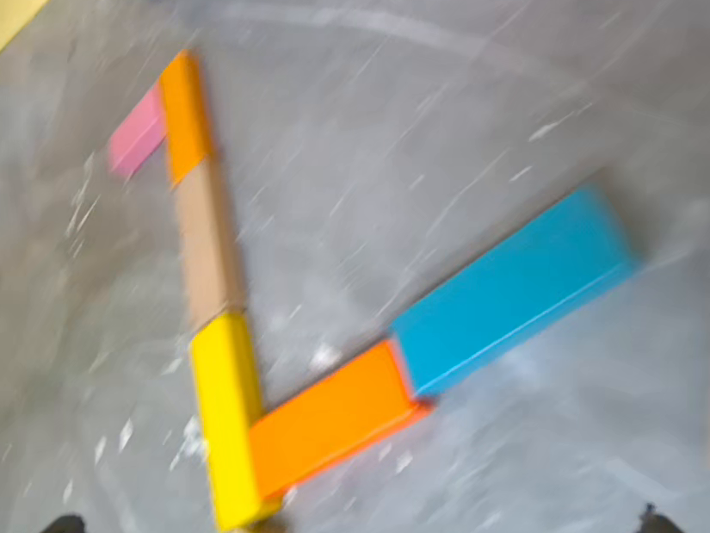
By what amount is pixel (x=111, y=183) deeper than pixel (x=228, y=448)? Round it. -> around 15 cm
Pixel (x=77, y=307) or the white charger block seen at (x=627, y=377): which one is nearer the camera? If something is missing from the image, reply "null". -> null
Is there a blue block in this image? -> yes
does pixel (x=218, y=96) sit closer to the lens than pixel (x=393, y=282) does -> no
